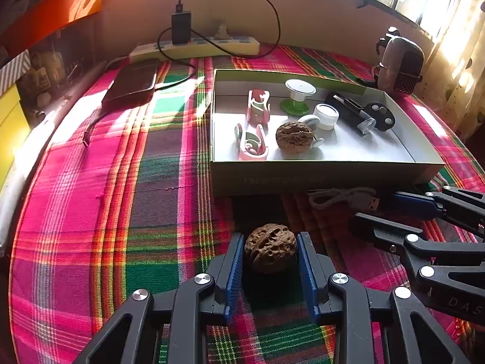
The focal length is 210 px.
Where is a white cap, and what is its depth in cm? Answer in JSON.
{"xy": [326, 116], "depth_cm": 20.6}
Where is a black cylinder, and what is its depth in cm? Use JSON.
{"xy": [352, 113], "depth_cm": 22.2}
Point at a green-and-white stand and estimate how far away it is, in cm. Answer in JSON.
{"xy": [298, 97], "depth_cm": 20.9}
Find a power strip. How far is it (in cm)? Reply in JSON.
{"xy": [202, 47], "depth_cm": 31.2}
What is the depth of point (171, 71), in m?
0.275
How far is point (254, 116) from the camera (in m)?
0.199
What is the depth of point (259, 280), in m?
0.116
